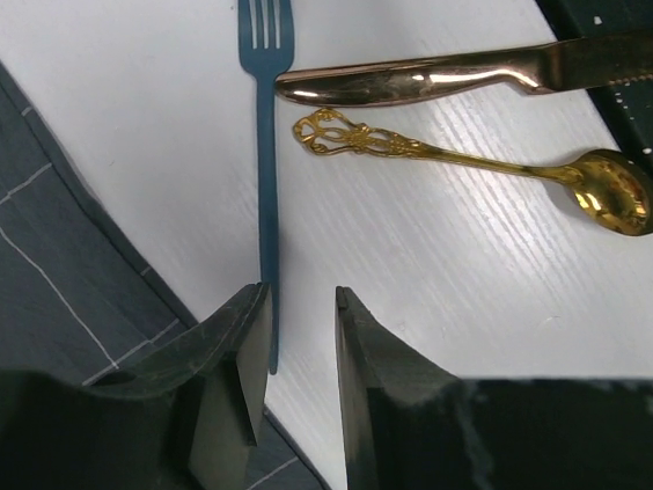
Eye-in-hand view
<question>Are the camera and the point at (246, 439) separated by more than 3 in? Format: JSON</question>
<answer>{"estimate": true}</answer>
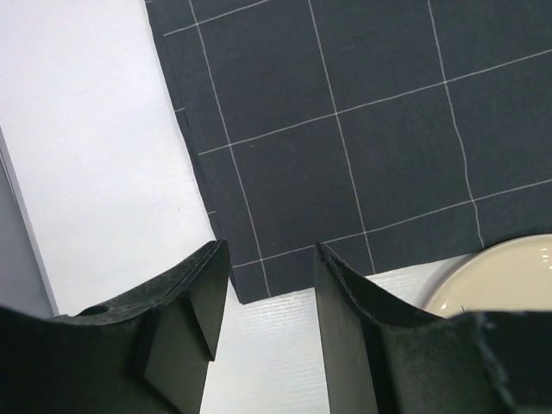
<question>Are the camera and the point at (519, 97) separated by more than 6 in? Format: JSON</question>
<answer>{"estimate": true}</answer>
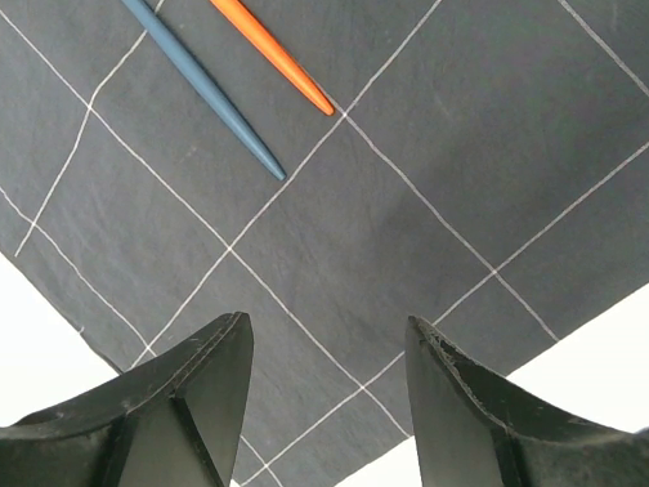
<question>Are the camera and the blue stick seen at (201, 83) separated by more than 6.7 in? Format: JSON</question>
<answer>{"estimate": true}</answer>
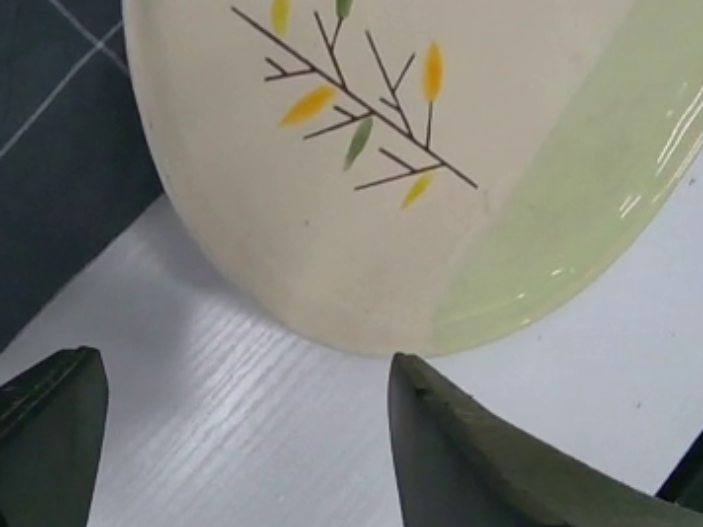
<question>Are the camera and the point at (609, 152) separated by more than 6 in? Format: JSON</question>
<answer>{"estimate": true}</answer>
